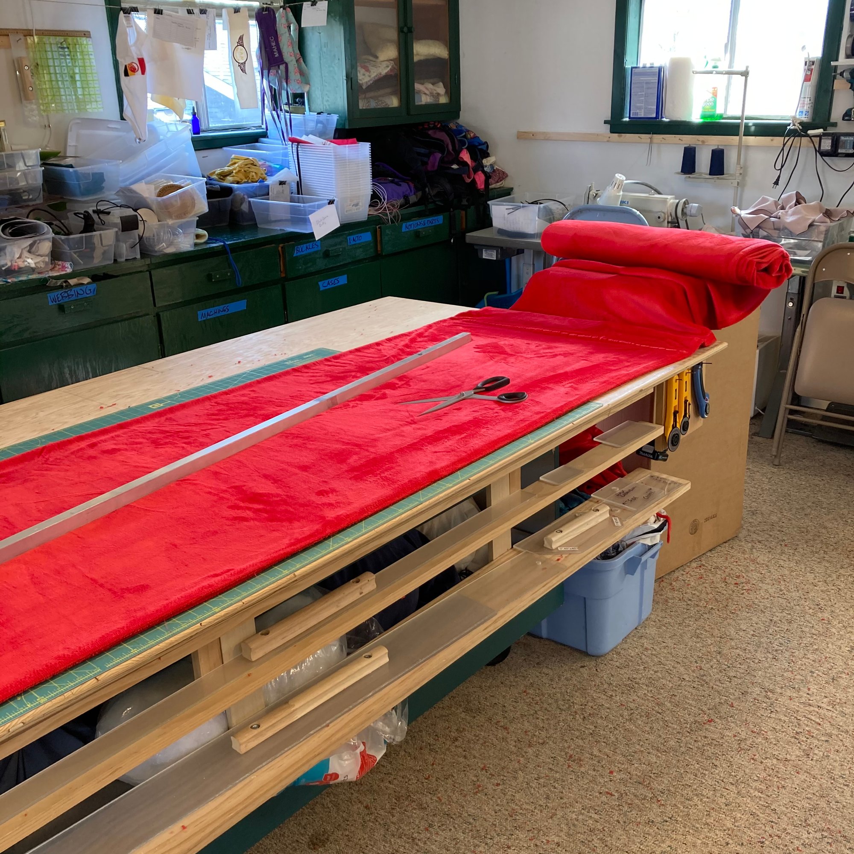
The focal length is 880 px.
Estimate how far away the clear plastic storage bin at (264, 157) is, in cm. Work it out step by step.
Edges: (223, 149), (288, 153)
Actual span parallel to the image plane ≈ 31.6 cm
Span in pixels = √((288 − 223)² + (153 − 149)²) = 65 px
Distance = focal length × actual span ÷ span in pixels = 880 × 31.6 ÷ 65 = 427.8 cm
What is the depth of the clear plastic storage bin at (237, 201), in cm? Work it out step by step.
Edges: (207, 189), (269, 189)
Actual span parallel to the image plane ≈ 27.5 cm
Span in pixels = 269 − 207 = 62 px
Distance = focal length × actual span ÷ span in pixels = 880 × 27.5 ÷ 62 = 390.3 cm
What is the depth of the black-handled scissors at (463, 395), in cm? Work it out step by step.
Edges: (399, 404), (527, 394)
Actual span parallel to the image plane ≈ 25.2 cm
Span in pixels = √((527 − 399)² + (404 − 394)²) = 128 px
Distance = focal length × actual span ÷ span in pixels = 880 × 25.2 ÷ 128 = 173.2 cm
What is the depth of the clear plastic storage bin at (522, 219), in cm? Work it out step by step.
Edges: (490, 213), (555, 218)
Actual span parallel to the image plane ≈ 31.6 cm
Span in pixels = √((555 − 490)² + (218 − 213)²) = 65 px
Distance = focal length × actual span ÷ span in pixels = 880 × 31.6 ÷ 65 = 427.8 cm
